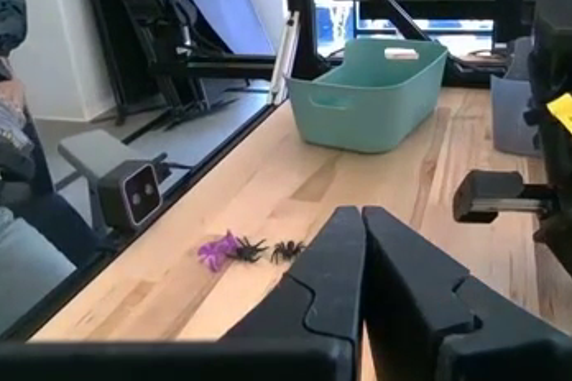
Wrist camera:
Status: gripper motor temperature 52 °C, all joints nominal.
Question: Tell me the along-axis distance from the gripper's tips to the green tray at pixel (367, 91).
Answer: 41.6 cm

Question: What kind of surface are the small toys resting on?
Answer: A light wooden tabletop

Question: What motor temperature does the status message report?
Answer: 52 °C

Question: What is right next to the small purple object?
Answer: A black spider-like toy

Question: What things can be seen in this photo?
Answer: A teal bin, a grey bin, small purple and black spider-like toys, a camera on a mount, and black gripper fingers are in view.

